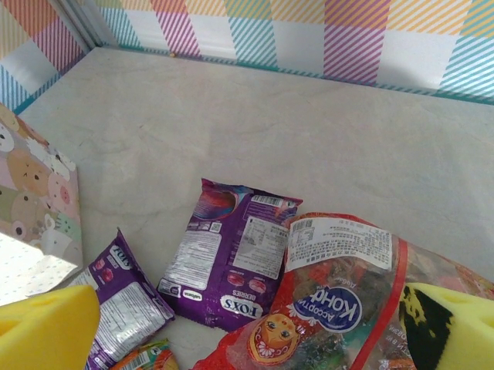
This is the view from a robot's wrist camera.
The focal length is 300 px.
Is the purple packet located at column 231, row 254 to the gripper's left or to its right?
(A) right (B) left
B
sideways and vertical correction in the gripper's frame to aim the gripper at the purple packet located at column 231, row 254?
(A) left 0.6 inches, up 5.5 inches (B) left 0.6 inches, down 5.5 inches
B
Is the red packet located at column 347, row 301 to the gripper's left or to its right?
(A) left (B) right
B
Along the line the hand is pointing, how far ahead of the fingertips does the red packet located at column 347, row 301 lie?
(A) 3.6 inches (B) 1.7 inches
A
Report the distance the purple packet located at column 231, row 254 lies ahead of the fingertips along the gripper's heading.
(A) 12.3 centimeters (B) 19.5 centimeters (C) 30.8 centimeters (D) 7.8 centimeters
B
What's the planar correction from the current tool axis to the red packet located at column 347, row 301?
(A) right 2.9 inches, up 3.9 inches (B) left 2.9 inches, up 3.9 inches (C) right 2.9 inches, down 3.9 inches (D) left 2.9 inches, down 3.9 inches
C
